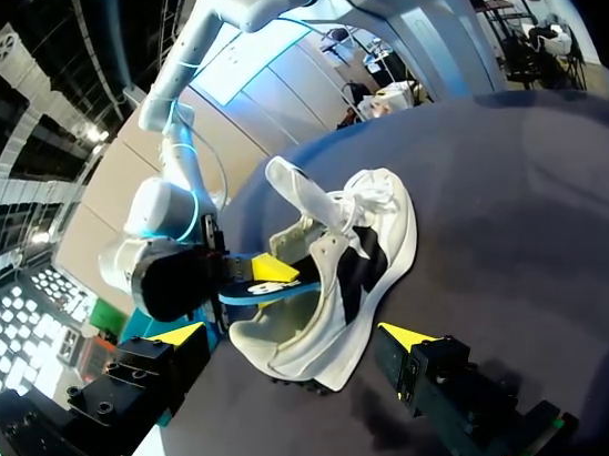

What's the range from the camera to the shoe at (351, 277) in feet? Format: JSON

{"result_ft": 0.7}

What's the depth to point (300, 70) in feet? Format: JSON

{"result_ft": 7.6}

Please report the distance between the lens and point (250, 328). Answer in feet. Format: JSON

{"result_ft": 0.6}

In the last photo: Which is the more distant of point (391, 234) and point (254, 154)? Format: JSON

{"result": "point (254, 154)"}

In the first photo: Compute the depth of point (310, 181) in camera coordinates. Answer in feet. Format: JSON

{"result_ft": 0.7}

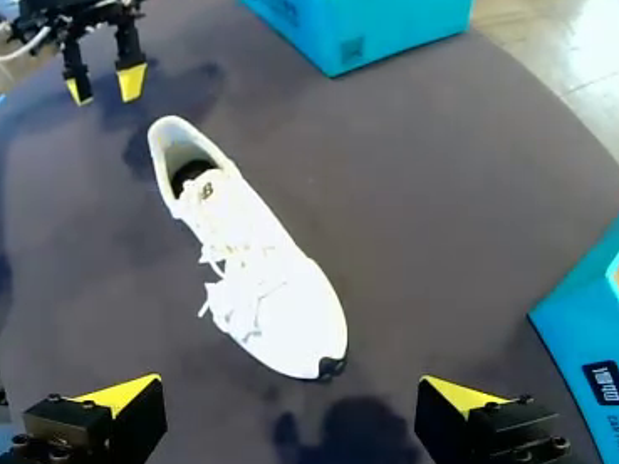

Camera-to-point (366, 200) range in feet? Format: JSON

{"result_ft": 1.3}

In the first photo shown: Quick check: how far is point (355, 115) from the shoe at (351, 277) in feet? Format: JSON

{"result_ft": 9.3}

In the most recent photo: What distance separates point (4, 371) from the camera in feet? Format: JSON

{"result_ft": 1.1}

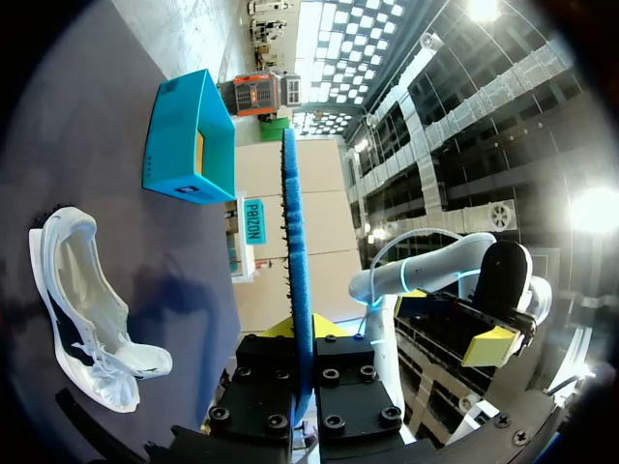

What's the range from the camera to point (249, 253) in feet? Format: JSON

{"result_ft": 6.1}

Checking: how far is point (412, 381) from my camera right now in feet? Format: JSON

{"result_ft": 16.5}

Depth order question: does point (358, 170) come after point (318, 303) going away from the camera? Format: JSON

{"result": true}

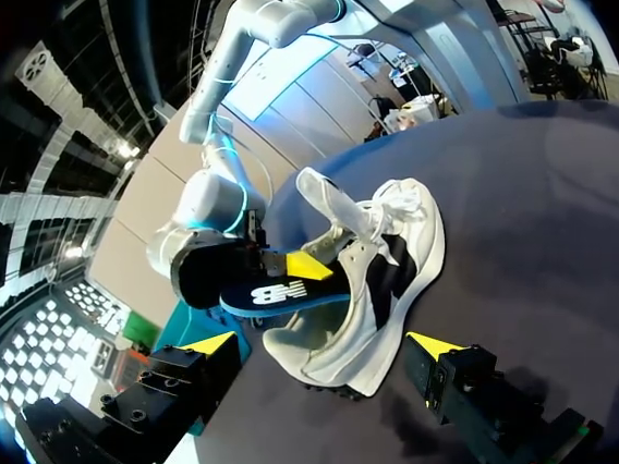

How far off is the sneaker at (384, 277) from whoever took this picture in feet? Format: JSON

{"result_ft": 0.7}

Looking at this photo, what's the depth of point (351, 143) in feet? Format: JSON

{"result_ft": 8.7}

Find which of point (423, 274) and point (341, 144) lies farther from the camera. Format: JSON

{"result": "point (341, 144)"}

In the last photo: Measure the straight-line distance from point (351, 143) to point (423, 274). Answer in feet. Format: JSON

{"result_ft": 8.9}

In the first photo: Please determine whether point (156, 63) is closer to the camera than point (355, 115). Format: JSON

{"result": false}

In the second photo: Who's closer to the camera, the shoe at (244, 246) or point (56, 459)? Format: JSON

{"result": "point (56, 459)"}

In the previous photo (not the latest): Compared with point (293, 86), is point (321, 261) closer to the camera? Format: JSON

{"result": true}

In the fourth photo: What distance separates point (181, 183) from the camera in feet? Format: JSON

{"result_ft": 6.6}

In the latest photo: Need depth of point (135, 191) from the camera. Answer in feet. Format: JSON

{"result_ft": 6.0}

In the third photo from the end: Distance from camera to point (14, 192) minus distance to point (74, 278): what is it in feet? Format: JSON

{"result_ft": 0.3}

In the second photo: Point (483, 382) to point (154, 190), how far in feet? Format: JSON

{"result_ft": 1.5}

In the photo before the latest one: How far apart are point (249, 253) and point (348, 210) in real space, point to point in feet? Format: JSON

{"result_ft": 4.4}

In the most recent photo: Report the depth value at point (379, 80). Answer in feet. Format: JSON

{"result_ft": 7.7}

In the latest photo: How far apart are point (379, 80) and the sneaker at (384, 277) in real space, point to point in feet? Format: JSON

{"result_ft": 9.9}

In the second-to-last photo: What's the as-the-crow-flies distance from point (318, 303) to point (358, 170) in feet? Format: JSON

{"result_ft": 23.0}

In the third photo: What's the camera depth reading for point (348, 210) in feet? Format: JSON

{"result_ft": 8.2}

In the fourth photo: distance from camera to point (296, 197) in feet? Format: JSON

{"result_ft": 2.8}

